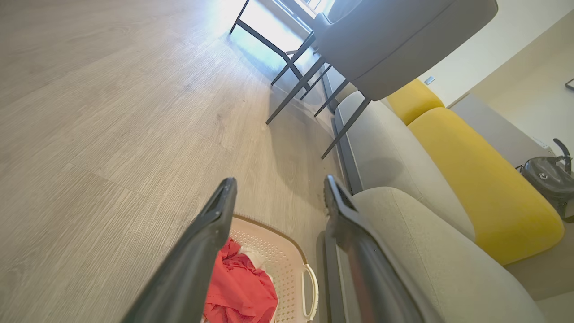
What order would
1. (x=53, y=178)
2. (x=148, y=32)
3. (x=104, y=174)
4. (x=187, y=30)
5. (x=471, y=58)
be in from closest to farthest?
(x=53, y=178) < (x=104, y=174) < (x=148, y=32) < (x=187, y=30) < (x=471, y=58)

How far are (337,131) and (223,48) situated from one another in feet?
3.251

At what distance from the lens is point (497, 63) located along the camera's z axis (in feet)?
7.293

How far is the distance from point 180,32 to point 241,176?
92.0cm

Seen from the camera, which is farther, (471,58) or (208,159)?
(471,58)

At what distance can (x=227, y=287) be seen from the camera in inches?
17.40

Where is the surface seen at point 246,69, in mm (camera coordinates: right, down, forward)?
(-247, -538, 1396)

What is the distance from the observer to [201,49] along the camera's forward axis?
1.196 meters

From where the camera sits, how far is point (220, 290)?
1.440 ft

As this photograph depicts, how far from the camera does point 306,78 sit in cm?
107.0

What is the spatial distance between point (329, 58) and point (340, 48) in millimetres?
68

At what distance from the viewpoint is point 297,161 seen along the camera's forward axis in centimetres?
110.0

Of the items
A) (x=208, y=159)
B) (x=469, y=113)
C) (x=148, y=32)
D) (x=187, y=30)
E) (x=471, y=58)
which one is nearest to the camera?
(x=208, y=159)

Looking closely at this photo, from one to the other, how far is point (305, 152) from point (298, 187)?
0.288 metres

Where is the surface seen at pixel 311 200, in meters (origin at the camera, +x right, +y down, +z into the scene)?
(0.116, 0.207, 0.963)

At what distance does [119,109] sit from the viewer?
65.3cm

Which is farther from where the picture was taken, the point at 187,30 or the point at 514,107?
the point at 514,107

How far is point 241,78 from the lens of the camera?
4.214 ft

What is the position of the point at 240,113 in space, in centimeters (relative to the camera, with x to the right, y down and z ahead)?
(-21.6, -19.2, 104.5)

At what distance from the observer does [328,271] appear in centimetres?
68.7

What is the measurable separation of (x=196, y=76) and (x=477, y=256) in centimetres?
126.8

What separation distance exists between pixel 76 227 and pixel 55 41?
0.641m

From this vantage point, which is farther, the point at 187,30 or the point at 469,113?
the point at 469,113
